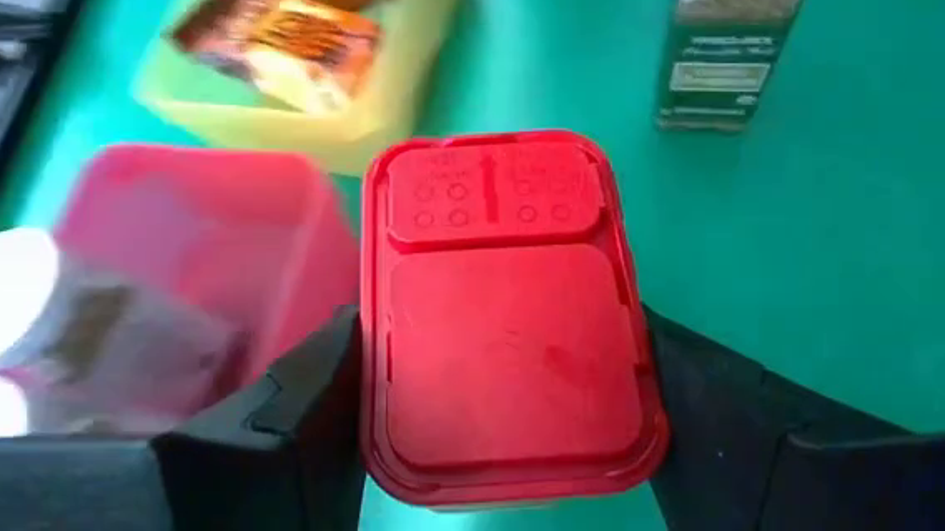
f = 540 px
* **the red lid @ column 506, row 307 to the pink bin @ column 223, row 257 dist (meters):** 0.242
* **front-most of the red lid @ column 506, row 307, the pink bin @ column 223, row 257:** red lid
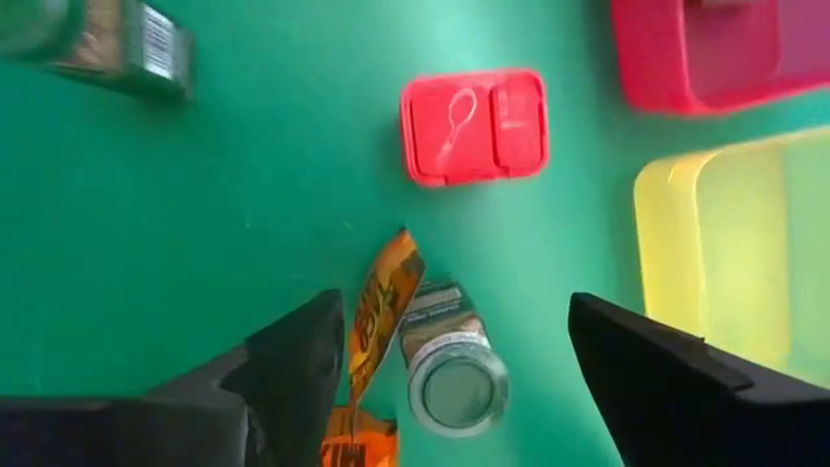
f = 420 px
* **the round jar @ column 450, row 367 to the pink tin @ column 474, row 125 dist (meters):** 0.106
